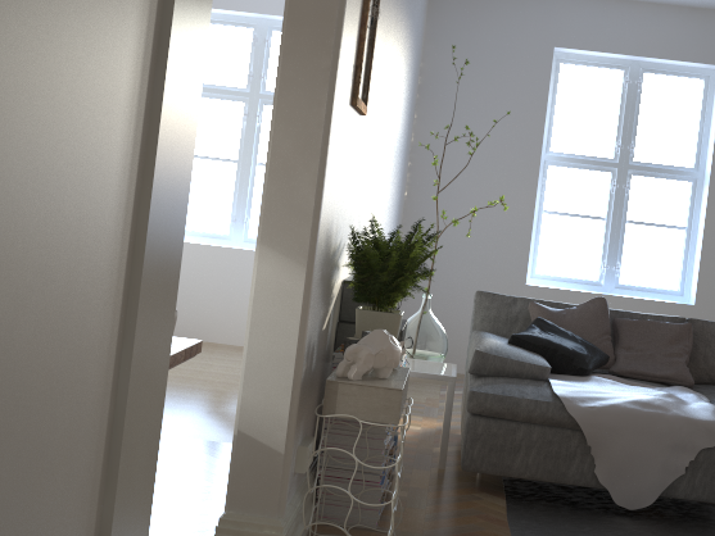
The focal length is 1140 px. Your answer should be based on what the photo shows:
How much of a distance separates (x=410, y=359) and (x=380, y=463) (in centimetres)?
148

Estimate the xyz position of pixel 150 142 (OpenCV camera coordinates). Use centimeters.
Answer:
(-19, -12, 105)

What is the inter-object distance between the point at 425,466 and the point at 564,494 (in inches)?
24.8

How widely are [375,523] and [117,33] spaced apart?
3.24 meters

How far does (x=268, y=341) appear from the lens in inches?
131

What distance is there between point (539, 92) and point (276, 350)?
5.15m

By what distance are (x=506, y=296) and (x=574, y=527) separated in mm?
1806

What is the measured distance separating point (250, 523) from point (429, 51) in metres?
5.33

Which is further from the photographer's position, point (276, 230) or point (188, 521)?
point (188, 521)

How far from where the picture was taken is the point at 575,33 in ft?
26.2

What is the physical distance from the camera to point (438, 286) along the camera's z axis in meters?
8.15

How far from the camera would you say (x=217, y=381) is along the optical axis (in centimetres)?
667

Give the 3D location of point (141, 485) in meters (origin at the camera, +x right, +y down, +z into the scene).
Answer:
(-0.21, 0.22, 1.16)

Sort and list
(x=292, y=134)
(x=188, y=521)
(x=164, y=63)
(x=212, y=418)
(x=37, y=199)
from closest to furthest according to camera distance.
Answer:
1. (x=37, y=199)
2. (x=164, y=63)
3. (x=292, y=134)
4. (x=188, y=521)
5. (x=212, y=418)

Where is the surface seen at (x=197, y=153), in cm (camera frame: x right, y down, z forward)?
(-119, -86, 853)

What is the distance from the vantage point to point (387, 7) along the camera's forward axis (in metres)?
4.81

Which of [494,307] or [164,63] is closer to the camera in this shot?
[164,63]

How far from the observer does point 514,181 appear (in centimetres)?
807

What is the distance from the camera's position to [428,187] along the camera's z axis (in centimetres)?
813

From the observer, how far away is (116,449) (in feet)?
3.50

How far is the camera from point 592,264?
8291mm

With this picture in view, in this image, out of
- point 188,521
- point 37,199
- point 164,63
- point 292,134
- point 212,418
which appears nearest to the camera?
point 37,199

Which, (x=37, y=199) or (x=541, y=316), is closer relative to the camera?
(x=37, y=199)
